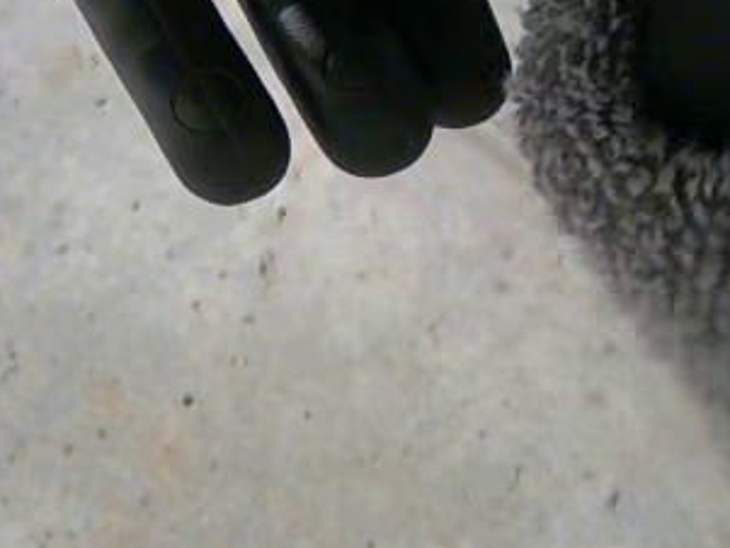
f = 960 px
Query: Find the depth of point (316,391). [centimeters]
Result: Approximately 64 cm.
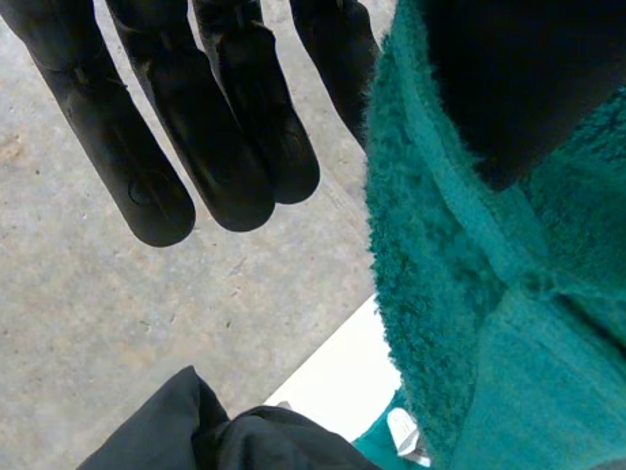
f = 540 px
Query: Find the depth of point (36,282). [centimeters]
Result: Approximately 59 cm.
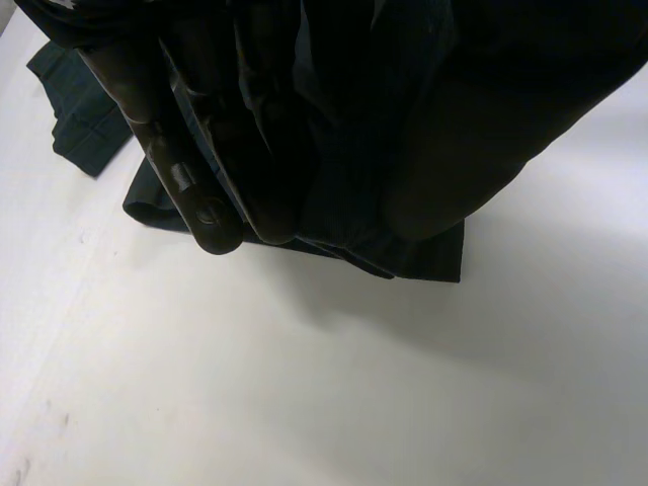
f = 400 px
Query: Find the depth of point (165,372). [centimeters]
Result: Approximately 20 cm.
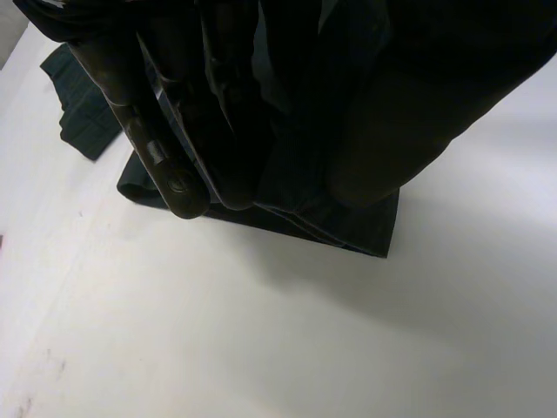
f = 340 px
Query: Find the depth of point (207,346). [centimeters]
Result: Approximately 18 cm.
